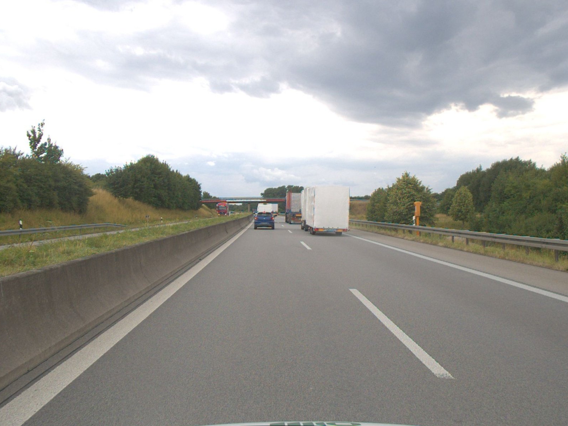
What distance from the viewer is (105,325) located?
24.8 ft

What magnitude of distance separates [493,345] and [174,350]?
3.69 m

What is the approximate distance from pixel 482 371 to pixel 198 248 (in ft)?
48.5

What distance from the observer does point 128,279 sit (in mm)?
9833

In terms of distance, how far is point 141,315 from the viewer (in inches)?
331

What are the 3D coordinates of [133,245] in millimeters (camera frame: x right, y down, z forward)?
(-2966, 608, 11296)

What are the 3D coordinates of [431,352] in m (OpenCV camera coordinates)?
(1.62, 1.46, 6.31)

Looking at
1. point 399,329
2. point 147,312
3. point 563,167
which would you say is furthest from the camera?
point 563,167

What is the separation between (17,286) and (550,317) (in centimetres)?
733

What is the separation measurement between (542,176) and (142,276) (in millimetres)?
69697

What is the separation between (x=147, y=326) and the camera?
7.62m

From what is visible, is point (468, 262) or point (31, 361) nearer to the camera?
point (31, 361)

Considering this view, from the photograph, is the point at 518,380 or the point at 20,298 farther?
the point at 20,298

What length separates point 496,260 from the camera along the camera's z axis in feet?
60.6

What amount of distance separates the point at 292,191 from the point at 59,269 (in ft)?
203

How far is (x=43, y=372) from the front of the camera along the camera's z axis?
17.8ft

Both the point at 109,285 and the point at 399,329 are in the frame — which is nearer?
the point at 399,329

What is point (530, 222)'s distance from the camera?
51815 millimetres

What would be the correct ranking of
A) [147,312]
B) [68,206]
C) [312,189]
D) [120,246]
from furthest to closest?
[68,206]
[312,189]
[120,246]
[147,312]

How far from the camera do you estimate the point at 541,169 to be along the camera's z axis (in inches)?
3140

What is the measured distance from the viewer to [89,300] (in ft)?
25.1

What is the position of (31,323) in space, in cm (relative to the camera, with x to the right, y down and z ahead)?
(-259, 108, 588)

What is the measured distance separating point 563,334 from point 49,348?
20.0 ft
